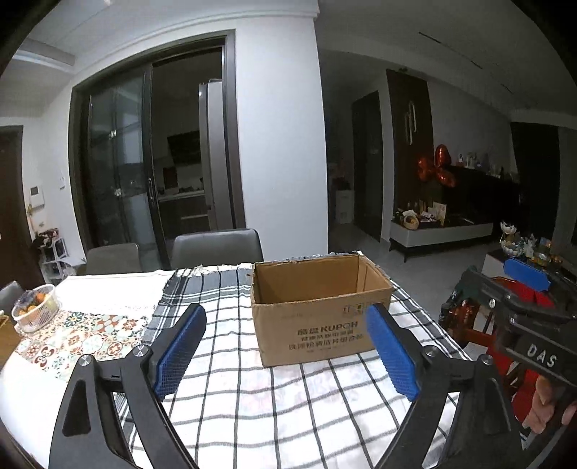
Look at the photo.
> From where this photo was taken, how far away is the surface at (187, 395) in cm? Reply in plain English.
Judging by eye, the surface at (187, 395) is 29.8 cm from the camera.
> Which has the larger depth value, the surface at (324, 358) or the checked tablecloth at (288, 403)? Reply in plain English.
Given the surface at (324, 358) and the checked tablecloth at (288, 403), the farther one from the lens is the surface at (324, 358).
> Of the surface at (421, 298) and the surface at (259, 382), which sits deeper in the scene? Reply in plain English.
Between the surface at (421, 298) and the surface at (259, 382), the greater distance from the camera belongs to the surface at (421, 298).
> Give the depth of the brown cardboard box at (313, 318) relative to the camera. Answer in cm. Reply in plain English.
Looking through the camera, the brown cardboard box at (313, 318) is about 33.1 cm away.
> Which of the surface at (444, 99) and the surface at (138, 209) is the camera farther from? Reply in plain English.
In this photo, of the surface at (444, 99) and the surface at (138, 209), the more distant one is the surface at (444, 99).
